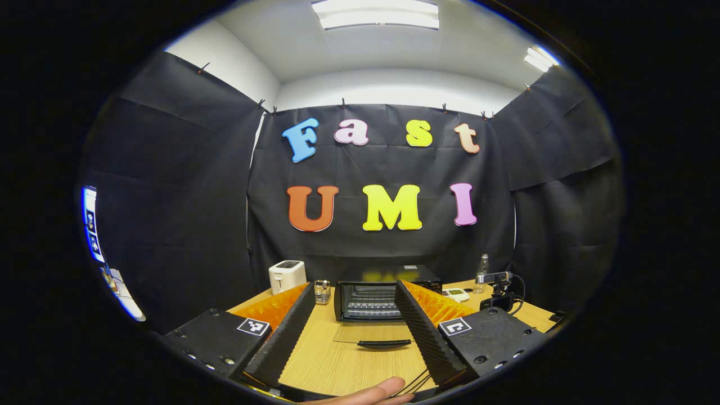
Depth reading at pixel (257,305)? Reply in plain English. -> Looking through the camera, pixel (257,305) is about 3.5 in away.
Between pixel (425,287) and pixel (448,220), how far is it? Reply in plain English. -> Pixel (425,287) lies at a distance from pixel (448,220) of about 24.2 in.
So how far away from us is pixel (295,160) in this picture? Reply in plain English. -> From the lens, pixel (295,160) is about 42.3 in away.
